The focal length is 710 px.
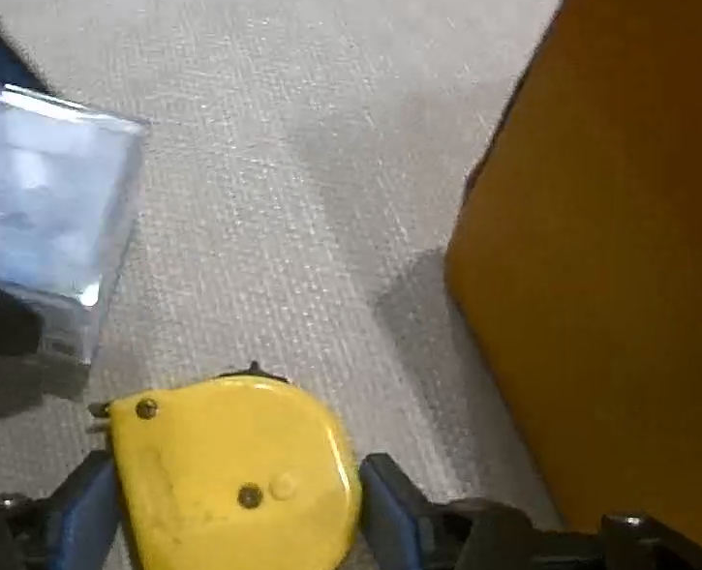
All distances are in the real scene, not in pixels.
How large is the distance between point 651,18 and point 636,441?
0.072m

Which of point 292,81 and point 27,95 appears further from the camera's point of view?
point 292,81

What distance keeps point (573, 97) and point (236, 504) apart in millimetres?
86

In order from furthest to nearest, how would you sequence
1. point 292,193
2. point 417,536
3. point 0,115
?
1. point 292,193
2. point 0,115
3. point 417,536

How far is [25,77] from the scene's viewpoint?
13.8 centimetres

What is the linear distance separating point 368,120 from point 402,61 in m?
0.027

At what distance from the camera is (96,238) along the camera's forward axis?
13.3cm

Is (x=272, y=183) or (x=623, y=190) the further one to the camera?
(x=272, y=183)

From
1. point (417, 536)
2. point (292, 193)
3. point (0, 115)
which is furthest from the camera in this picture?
point (292, 193)

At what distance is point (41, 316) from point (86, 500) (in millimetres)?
45

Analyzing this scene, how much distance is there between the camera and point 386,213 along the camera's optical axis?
18.2 centimetres

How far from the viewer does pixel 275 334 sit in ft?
0.533

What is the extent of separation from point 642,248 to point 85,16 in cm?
17.6

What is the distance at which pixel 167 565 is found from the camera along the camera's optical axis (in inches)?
4.31

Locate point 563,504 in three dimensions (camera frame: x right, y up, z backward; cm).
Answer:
(4.7, -4.7, -15.1)

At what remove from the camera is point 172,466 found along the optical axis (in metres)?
0.115

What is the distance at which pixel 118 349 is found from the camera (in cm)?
15.5

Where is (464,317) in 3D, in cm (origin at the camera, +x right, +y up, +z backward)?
(2.7, -0.8, -17.1)

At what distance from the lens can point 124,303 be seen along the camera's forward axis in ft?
0.529

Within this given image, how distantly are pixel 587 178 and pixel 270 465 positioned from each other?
71mm

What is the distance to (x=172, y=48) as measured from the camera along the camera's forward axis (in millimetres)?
203

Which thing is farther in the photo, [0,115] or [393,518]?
[0,115]

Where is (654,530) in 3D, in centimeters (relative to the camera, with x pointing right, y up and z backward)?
(4.0, -3.1, -8.5)
